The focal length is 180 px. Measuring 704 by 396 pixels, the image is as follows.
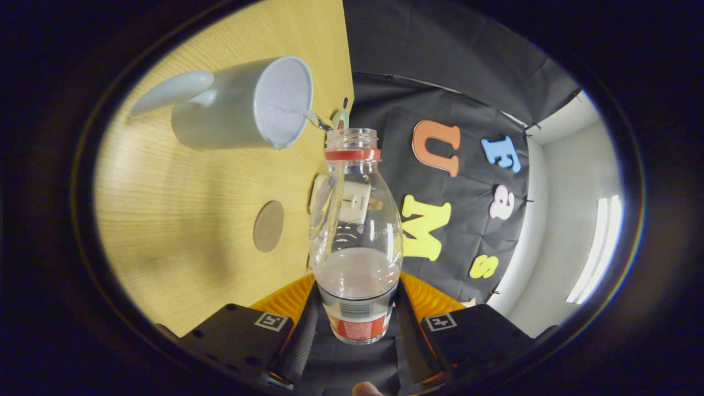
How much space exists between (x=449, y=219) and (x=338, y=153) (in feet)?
3.033

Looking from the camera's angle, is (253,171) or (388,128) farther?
(388,128)

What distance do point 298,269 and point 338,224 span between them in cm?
43.5

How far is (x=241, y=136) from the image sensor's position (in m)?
0.079

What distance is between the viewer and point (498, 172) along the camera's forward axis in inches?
35.03

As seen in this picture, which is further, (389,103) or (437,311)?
(389,103)

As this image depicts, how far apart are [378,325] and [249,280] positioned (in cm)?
22.8

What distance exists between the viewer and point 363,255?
3.64 inches

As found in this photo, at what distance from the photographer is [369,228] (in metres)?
0.092

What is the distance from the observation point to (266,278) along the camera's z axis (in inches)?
11.10

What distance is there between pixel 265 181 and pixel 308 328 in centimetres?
25.5

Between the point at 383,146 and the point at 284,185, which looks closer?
the point at 284,185

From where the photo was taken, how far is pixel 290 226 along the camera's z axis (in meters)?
0.376

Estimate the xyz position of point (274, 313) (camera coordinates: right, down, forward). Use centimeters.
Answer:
(-4.6, 6.8, 7.4)

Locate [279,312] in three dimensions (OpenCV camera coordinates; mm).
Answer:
(-43, 68, 76)

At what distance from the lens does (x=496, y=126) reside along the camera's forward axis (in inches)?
34.41

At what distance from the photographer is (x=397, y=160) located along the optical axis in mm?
829

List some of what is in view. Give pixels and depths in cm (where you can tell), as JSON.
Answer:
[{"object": "juice bottle", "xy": [356, 242], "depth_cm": 9.2}, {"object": "white cup", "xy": [242, 104]}]
